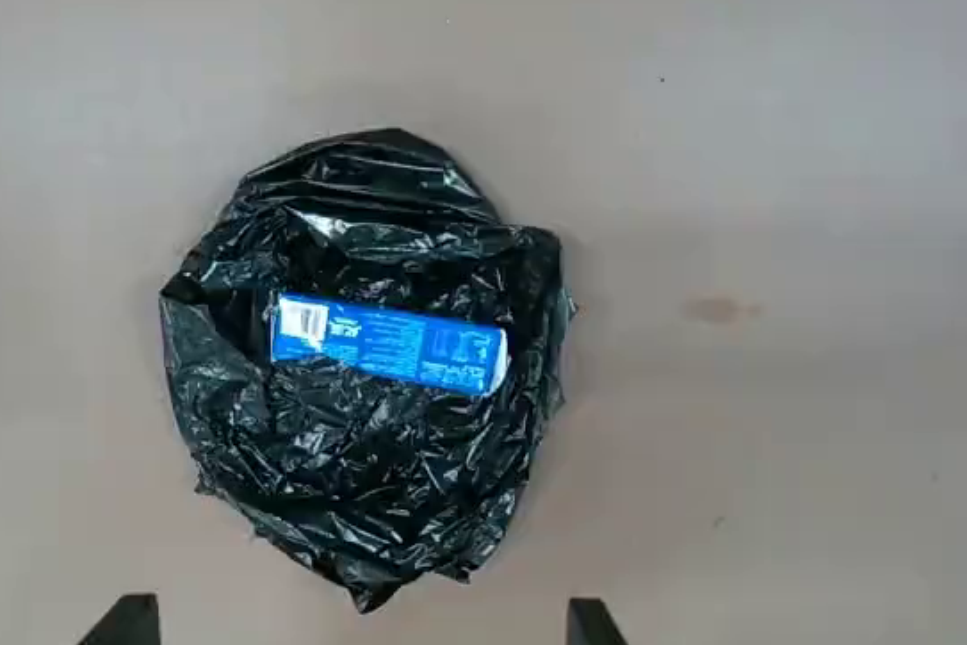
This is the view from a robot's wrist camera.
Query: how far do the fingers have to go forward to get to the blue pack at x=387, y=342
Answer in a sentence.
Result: The forward offset of the blue pack at x=387, y=342 from the gripper's fingertips along the tool axis is 0.384 metres.
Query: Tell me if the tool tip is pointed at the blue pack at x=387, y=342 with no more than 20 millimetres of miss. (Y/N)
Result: N.
